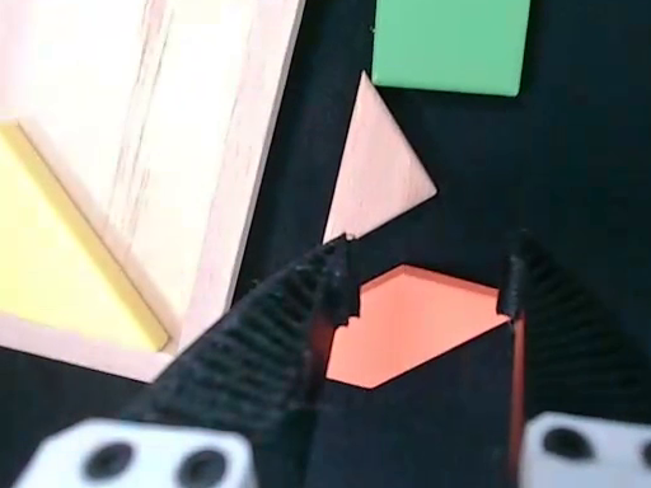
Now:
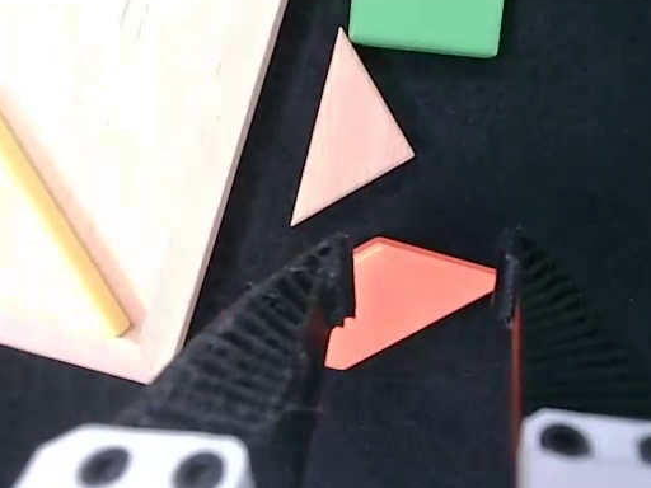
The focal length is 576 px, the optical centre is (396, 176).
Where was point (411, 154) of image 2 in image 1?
[434, 190]
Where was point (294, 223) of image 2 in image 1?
hidden
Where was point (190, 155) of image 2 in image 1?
[222, 193]
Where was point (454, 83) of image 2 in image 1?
[476, 117]
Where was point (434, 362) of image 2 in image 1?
[457, 381]
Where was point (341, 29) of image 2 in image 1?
[364, 73]
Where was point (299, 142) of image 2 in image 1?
[325, 178]
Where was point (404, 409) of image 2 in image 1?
[430, 423]
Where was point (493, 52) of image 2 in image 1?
[515, 91]
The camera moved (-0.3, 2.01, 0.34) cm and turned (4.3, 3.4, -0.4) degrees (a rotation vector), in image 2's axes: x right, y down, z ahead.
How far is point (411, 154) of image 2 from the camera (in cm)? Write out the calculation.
Same point in image 1: (434, 190)
Lens distortion: small
Without the rotation = (434, 190) rotated by (-4.3, -3.4, 0.4) degrees = (400, 233)
Shift in y = 233 - 154 = 79 px
Pixels from centre = 233 - 176 = 57 px
Depth = (focal length · move down - pixels from centre · move ahead) / shift = (576 · 2.01 - 57 · 0.34) / 79 = (1157.76 - 19.38) / 79 = 1138.38 / 79 = 14.4 cm
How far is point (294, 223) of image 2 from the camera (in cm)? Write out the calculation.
Same point in image 1: hidden, so can't triangulate
Depth by eye ≈ 14.2 cm
